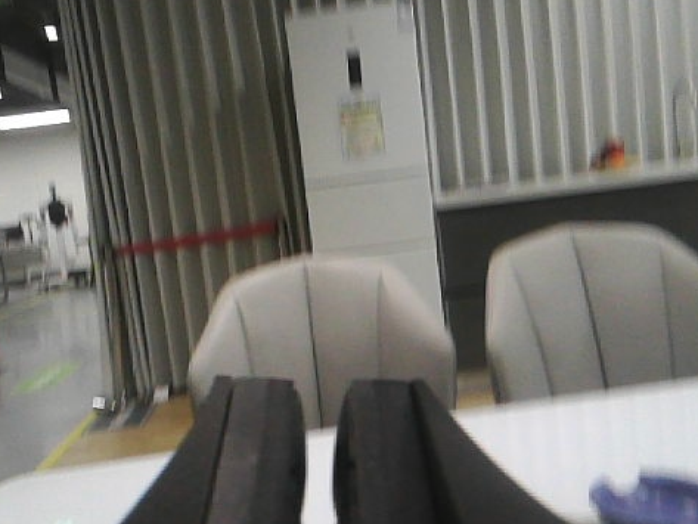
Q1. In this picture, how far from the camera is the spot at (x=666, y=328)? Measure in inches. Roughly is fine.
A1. Roughly 51 inches.

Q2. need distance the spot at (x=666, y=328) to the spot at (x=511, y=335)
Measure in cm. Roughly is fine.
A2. They're about 29 centimetres apart.

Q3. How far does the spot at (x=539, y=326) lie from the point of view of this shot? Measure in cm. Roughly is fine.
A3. Close to 130 centimetres.

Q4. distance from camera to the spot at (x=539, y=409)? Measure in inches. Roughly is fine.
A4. Close to 34 inches.

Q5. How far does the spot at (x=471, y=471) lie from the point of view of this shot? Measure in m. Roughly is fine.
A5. 0.09 metres from the camera.

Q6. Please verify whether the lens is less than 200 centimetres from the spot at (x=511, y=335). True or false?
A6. True

